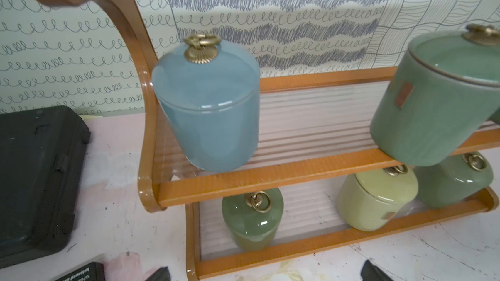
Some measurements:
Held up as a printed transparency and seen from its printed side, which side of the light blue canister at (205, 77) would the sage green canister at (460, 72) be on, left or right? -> Right.
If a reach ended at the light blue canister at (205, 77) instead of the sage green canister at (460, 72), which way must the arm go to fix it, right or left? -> Right.
